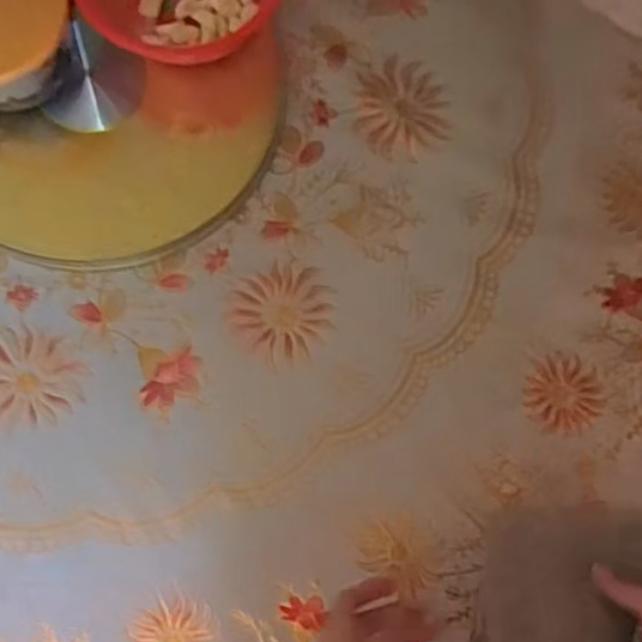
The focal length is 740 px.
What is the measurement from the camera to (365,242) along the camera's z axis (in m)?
0.672

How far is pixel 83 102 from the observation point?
2.233 ft

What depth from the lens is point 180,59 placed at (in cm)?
66.9

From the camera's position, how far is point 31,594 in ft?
1.935

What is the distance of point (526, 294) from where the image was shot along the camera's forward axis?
661 millimetres

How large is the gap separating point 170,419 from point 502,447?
28.4 centimetres

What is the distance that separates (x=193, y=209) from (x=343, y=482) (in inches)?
10.59

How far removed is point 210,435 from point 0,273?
0.730 ft

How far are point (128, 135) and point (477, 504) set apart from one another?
17.32 inches

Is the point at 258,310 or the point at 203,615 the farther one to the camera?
the point at 258,310

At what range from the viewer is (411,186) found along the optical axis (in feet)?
2.247

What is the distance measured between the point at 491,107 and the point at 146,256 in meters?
0.339

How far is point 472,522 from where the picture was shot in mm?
609

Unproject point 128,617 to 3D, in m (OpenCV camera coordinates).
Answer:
(-0.156, 0.242, 0.585)

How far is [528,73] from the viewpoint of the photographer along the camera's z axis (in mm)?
713

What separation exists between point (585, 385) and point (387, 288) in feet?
0.635

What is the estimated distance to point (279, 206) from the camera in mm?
676

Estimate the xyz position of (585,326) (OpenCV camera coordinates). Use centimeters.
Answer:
(23.5, 0.6, 65.4)

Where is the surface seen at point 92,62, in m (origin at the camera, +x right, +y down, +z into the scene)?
(-0.198, -0.220, 0.706)

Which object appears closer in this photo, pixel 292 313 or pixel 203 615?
pixel 203 615
